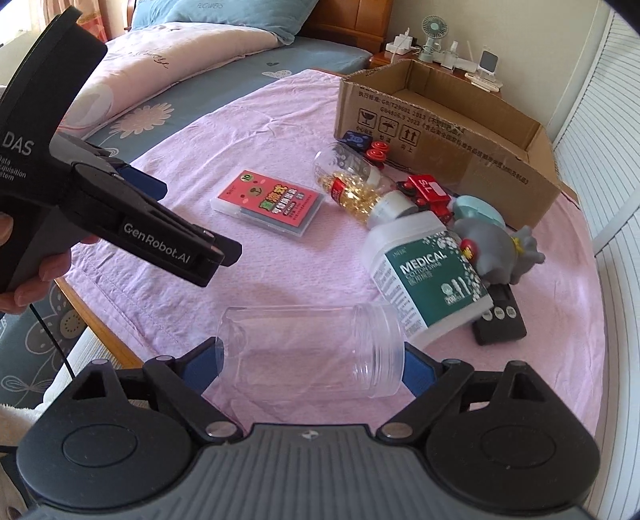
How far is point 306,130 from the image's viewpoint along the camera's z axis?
0.332 metres

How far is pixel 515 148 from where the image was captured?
1.213 feet

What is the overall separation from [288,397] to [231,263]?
9.4 cm

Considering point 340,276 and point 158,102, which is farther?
point 158,102

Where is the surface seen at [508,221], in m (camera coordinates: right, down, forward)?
(0.210, -0.056, 0.262)

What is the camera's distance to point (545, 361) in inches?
7.32

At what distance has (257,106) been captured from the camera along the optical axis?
366 millimetres

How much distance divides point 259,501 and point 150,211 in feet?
0.385

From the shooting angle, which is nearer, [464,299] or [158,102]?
[464,299]

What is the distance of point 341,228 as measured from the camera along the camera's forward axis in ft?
0.807

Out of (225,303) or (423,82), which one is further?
(423,82)

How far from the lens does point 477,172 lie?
0.250 m

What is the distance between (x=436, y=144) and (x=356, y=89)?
9.8 centimetres

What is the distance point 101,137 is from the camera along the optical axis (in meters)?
0.457

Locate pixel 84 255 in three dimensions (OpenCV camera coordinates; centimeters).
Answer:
(-19.8, -1.7, 20.7)

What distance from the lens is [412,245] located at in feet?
0.606

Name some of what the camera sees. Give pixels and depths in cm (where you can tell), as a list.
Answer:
- pink cloth (256, 272): 21.5 cm
- grey toy (500, 248): 18.4 cm
- black timer (500, 320): 19.7 cm
- red toy truck (424, 192): 24.0 cm
- white medical cotton swab jar (428, 276): 17.3 cm
- clear empty jar (312, 340)

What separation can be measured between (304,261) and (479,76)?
43.49 inches
